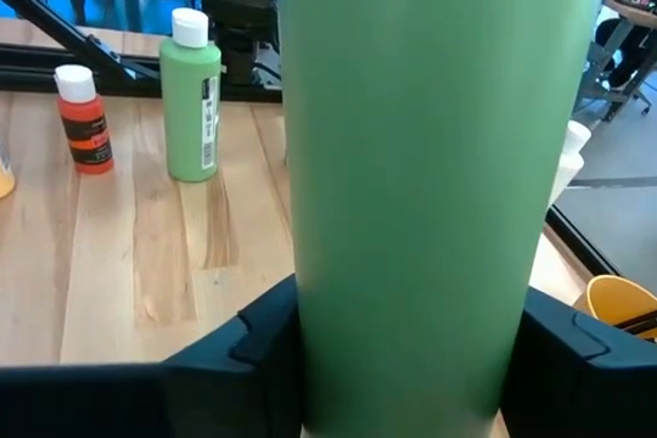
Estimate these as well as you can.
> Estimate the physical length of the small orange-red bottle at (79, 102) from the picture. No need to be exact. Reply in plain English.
Along its longest axis, the small orange-red bottle at (79, 102) measures 0.10 m.
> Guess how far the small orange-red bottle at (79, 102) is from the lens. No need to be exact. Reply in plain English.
The small orange-red bottle at (79, 102) lies at roughly 0.34 m from the camera.
